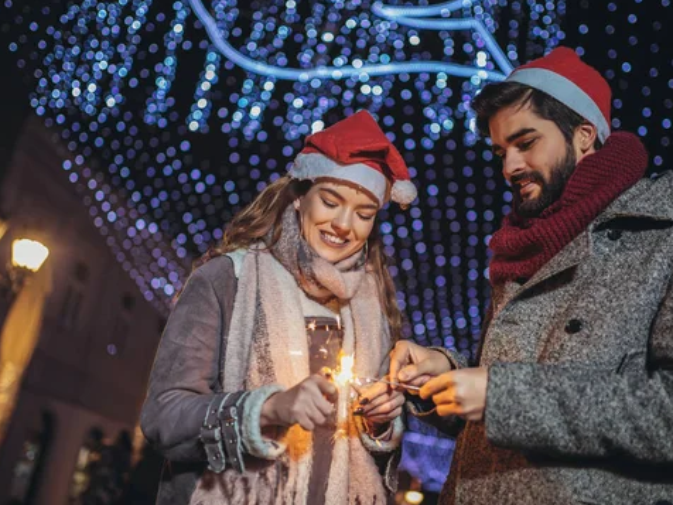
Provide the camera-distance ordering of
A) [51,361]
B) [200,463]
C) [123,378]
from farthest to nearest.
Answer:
[123,378] → [51,361] → [200,463]

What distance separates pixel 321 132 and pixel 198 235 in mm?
10745

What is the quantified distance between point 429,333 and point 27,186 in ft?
36.9

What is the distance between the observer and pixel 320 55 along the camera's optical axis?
659 centimetres

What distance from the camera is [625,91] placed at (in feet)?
21.8

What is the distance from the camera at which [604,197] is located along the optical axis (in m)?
2.30

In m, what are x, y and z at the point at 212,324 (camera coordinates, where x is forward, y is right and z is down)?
(2.60, -0.45, 0.26)

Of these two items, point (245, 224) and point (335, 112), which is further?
point (335, 112)

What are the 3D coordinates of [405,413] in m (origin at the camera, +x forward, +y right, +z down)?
(2.93, 0.28, 0.66)

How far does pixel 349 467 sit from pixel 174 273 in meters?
20.3

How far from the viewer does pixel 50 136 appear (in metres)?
19.4

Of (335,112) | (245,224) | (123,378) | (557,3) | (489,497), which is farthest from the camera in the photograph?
(123,378)

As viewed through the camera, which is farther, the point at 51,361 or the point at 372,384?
the point at 51,361

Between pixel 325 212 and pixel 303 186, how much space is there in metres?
0.28

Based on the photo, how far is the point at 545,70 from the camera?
9.26 feet

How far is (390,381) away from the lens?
2390 mm

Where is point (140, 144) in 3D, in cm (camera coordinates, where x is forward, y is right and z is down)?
(973, -265, -146)

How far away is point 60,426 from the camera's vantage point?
21.8 m

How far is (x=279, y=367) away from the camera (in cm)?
262

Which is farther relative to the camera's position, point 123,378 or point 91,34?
point 123,378

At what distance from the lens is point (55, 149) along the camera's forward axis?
1991cm

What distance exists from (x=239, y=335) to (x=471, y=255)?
9659 millimetres

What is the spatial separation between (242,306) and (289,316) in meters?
0.18
